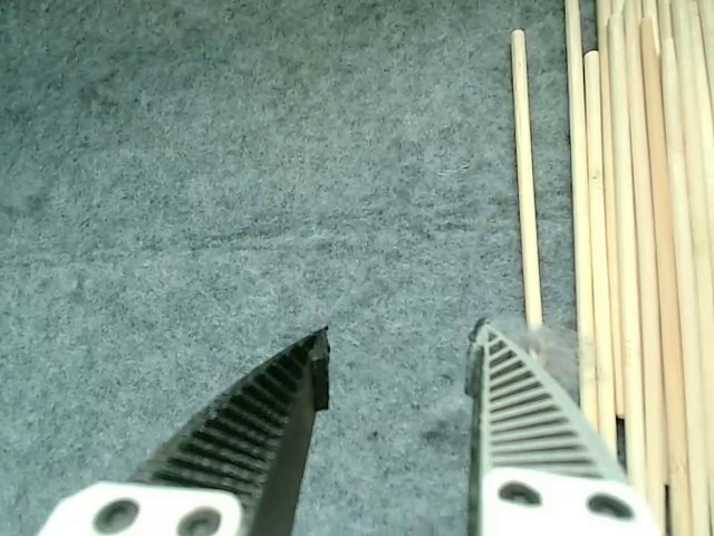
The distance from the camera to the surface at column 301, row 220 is 22 cm.
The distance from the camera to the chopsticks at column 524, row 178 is 20 cm.
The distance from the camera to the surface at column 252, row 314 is 22 cm.
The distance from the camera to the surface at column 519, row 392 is 10 cm.
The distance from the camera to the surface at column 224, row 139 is 24 cm.
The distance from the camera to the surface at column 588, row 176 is 19 cm.
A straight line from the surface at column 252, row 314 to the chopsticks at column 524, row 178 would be 13 cm long.
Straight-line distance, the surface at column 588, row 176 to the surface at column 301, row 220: 12 cm.
